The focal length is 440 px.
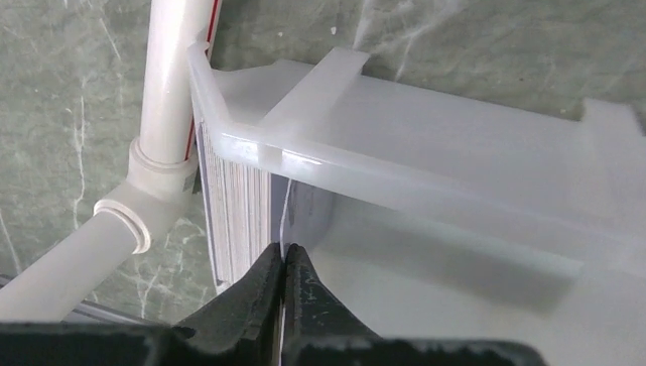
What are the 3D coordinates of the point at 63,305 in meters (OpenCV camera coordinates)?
(-0.109, 0.051, 0.176)

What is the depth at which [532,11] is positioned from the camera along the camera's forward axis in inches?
5.84

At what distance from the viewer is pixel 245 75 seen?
0.535 ft

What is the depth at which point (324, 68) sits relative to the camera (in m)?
0.166

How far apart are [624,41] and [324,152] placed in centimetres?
10.9

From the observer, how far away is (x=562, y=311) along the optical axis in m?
0.192

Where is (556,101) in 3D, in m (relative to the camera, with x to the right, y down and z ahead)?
(0.084, -0.029, 0.161)

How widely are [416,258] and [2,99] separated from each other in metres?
0.265

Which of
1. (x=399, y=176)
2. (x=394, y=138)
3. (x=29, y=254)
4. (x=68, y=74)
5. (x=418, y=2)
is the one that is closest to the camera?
(x=399, y=176)

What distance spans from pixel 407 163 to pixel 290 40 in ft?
0.308

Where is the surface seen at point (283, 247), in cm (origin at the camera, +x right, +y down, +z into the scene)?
(-1.5, 2.5, 16.6)

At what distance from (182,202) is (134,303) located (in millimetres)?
174

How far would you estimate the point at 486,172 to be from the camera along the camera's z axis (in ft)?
0.373

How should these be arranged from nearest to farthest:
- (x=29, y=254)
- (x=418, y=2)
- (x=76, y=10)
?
(x=418, y=2), (x=76, y=10), (x=29, y=254)

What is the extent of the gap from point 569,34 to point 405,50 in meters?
0.054

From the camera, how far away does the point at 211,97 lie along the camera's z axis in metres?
0.129

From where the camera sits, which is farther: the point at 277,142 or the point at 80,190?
the point at 80,190

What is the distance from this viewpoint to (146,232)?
0.205 meters

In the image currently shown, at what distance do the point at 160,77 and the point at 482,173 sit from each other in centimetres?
13.2

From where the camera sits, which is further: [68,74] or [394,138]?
[68,74]

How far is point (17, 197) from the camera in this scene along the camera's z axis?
319 millimetres

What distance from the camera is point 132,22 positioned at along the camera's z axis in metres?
0.201

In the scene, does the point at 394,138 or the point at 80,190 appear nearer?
the point at 394,138
